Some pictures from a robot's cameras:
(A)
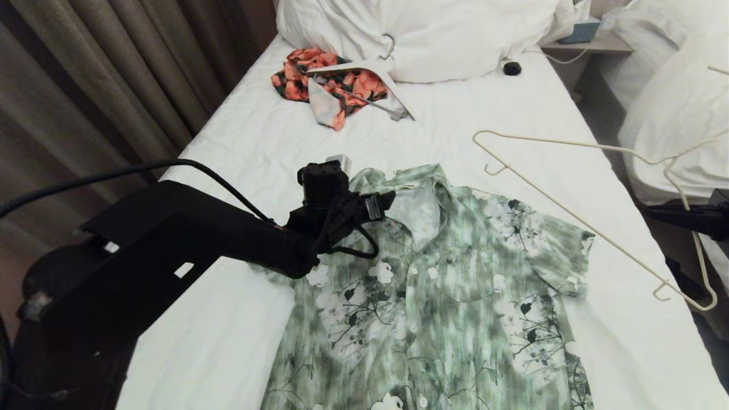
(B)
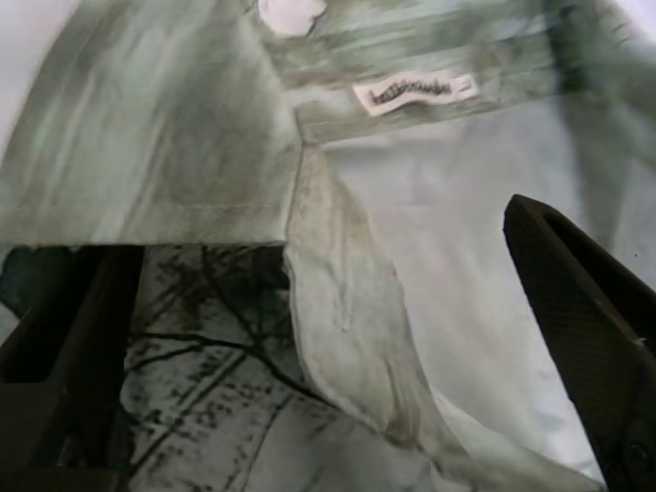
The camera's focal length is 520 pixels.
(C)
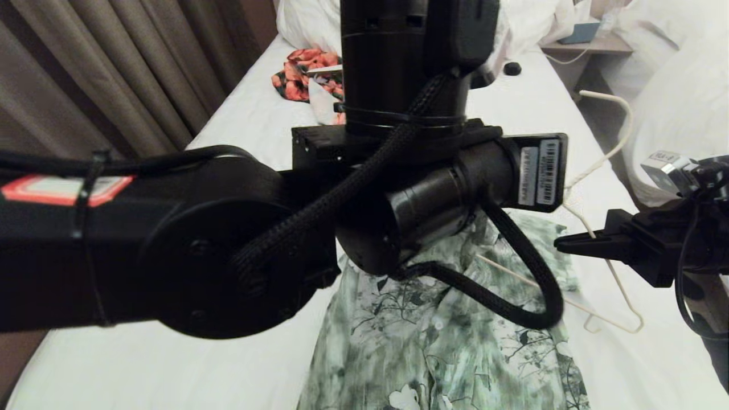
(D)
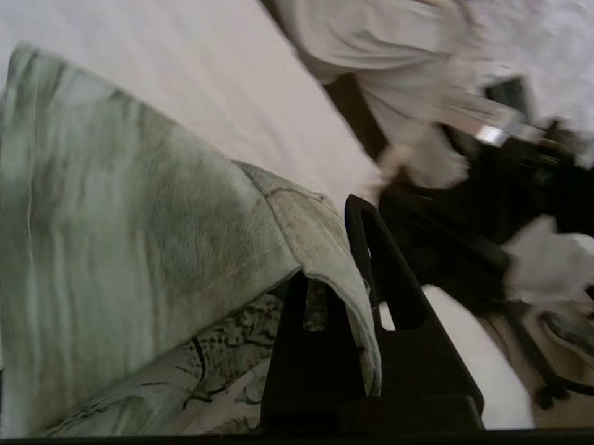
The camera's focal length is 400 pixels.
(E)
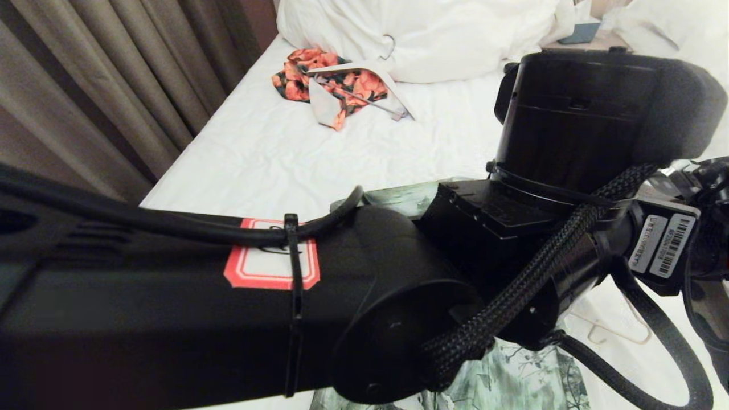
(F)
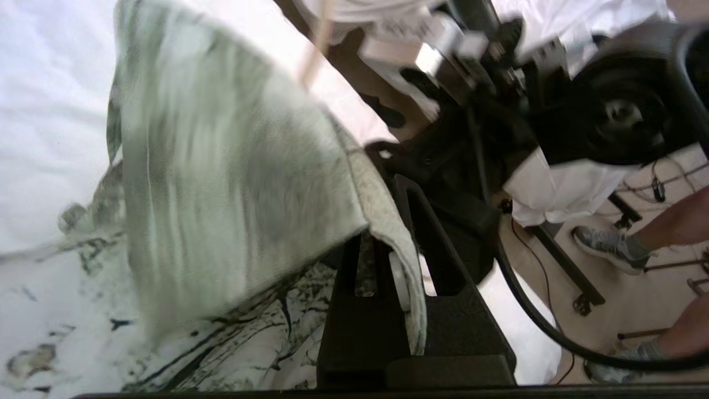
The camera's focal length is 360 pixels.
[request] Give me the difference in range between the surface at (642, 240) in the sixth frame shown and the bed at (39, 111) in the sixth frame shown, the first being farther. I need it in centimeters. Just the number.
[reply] 103
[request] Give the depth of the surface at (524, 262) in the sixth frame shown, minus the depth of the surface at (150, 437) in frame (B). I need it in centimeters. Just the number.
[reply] 136
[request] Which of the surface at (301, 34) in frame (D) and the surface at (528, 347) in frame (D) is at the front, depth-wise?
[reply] surface at (301, 34) in frame (D)
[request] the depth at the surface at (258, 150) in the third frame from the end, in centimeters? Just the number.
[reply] 53
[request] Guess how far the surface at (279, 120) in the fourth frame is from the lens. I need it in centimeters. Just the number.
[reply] 57
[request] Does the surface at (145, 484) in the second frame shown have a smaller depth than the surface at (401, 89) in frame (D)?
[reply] yes
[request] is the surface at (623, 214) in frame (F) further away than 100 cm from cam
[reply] yes
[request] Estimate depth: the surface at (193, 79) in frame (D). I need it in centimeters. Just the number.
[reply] 54
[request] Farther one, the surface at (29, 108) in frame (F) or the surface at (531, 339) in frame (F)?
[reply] surface at (531, 339) in frame (F)
